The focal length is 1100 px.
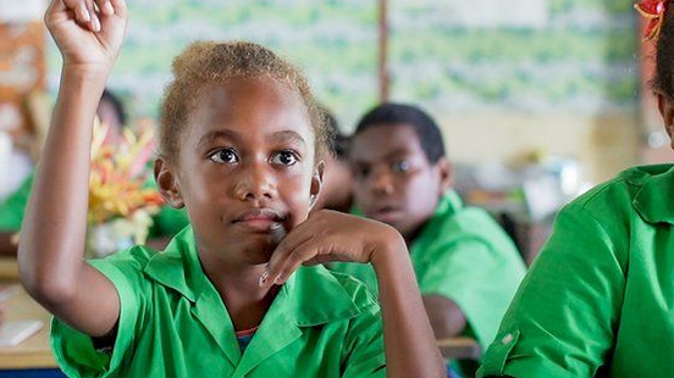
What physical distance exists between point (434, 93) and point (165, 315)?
14.3 ft

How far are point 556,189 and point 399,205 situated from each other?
9.77 ft

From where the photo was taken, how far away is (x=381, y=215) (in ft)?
8.39

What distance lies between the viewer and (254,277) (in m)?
1.41

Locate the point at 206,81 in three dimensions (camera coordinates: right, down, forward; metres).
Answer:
(-0.17, -0.14, 1.41)

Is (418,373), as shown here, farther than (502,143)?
No

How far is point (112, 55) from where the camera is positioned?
121 centimetres

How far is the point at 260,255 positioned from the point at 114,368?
23cm

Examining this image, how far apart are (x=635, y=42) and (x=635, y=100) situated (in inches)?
11.9

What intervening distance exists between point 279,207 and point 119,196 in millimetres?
1445

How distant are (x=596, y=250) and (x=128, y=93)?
14.2ft

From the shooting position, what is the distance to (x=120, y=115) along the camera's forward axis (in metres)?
4.12

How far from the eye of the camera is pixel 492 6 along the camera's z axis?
5652 millimetres

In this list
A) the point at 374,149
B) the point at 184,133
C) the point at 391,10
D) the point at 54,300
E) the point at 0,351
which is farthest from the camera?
the point at 391,10

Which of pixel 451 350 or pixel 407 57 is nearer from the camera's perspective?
pixel 451 350

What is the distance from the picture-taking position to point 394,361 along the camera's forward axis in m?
1.22

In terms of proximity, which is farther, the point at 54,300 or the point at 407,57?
the point at 407,57

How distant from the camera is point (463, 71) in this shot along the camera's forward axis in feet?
18.5

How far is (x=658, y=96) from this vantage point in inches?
55.7

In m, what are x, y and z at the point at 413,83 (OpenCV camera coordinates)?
(0.39, -0.54, 5.61)

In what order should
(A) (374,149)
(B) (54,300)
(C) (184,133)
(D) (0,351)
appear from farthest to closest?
(A) (374,149) → (D) (0,351) → (C) (184,133) → (B) (54,300)

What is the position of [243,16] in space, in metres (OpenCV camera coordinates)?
(-0.47, -0.87, 5.49)

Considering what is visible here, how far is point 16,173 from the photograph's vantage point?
5238 mm
